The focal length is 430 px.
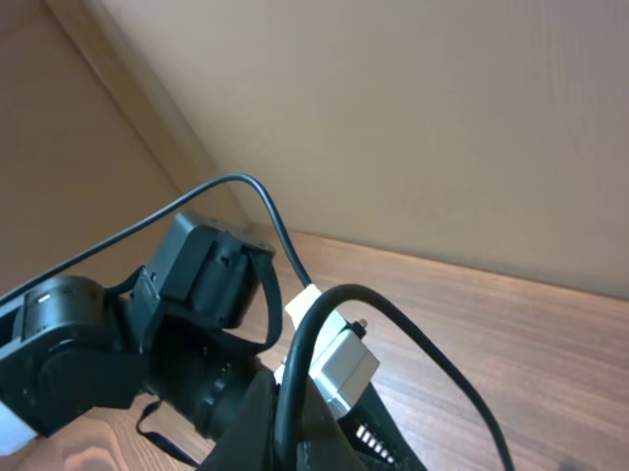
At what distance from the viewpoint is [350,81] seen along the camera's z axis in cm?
58.6

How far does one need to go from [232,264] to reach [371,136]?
1.407 ft

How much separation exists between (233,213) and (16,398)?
88.5 centimetres

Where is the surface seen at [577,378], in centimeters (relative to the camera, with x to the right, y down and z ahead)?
(30.8, 16.9, 51.7)

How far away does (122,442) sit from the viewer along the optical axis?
72.9 centimetres

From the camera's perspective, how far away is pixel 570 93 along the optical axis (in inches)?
17.00

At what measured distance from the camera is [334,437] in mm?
64

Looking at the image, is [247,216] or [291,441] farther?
[247,216]

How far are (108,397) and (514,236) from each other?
55.5 cm

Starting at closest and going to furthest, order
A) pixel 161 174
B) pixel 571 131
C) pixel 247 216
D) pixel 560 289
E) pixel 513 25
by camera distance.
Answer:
pixel 513 25 < pixel 571 131 < pixel 560 289 < pixel 161 174 < pixel 247 216

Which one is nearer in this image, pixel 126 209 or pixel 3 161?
pixel 3 161

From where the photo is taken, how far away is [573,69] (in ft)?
1.359

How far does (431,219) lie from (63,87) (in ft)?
2.363

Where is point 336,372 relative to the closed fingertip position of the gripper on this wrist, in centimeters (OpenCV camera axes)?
(1.7, 2.9, 10.3)

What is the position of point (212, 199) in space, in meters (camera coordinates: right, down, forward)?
(-0.251, -0.088, 1.035)

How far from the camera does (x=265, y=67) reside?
0.664 m

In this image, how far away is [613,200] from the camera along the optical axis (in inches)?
19.19

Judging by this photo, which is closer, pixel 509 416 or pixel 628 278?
pixel 509 416

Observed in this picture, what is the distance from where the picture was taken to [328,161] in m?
0.740

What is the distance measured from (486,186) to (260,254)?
1.342 ft

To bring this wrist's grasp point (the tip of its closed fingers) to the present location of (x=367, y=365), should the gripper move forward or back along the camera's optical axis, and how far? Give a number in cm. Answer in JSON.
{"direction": "forward", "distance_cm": 11.8}

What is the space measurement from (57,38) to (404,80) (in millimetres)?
659

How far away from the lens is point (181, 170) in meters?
0.967

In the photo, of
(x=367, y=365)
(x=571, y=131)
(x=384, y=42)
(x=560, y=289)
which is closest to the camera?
(x=367, y=365)

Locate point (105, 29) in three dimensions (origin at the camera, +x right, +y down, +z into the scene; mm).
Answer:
(-415, -410, 811)

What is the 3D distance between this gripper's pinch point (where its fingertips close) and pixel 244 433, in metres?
0.031

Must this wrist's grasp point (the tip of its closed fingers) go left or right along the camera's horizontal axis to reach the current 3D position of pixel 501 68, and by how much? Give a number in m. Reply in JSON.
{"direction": "right", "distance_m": 0.200}
